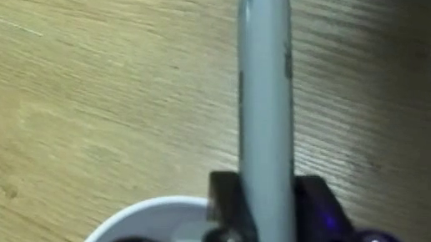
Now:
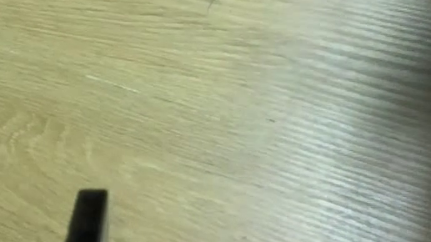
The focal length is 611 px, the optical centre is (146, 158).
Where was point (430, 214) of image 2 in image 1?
[326, 167]
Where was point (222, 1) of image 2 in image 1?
out of view
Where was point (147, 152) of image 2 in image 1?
[45, 97]
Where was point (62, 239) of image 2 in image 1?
out of view
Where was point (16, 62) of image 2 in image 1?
out of view
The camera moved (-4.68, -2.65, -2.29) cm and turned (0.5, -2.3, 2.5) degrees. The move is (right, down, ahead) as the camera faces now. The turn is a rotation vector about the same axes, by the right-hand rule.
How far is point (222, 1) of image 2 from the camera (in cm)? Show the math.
Match in image 1: out of view, so can't triangulate
Depth ≈ 41.3 cm
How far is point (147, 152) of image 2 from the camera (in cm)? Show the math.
Match in image 1: (45, 97)
Lens distortion: small
Corrected for the turn = (45, 97) rotated by (-0.5, 2.3, -2.5) degrees = (68, 107)
Parallax in x = 68 - 147 = -79 px
Pixels from centre = 68 - 146 = -78 px
Depth = (focal length × move right - pixels from centre × move ahead) / parallax = (611 × (-4.68) - (-78) × (-2.29)) / (-79) = (-2859.48 - 178.62) / (-79) = -3038.1 / (-79) = 38.5 cm
